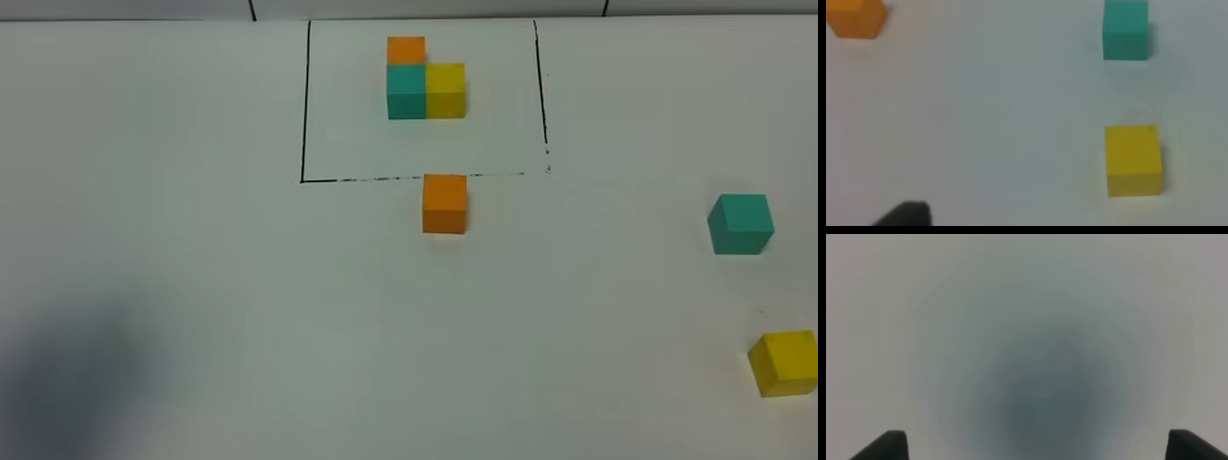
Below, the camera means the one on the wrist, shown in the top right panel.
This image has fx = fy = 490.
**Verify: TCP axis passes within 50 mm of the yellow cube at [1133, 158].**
No.

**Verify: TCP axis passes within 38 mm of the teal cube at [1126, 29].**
No.

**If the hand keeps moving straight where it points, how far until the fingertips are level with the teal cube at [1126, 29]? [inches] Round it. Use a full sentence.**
The forward offset of the teal cube at [1126, 29] from the gripper's fingertips along the gripper's axis is 13 in.

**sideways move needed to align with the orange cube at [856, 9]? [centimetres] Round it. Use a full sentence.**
For the fingers to line up with the orange cube at [856, 9], the hand should shift 21 cm to the left.

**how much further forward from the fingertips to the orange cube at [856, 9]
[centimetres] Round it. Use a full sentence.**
The fingertips would draw even with the orange cube at [856, 9] after a forward move of 35 cm.

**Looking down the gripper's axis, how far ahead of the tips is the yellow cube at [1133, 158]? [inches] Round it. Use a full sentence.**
Moving straight along its axis, the tool tip reaches the level of the yellow cube at [1133, 158] after 8 in.

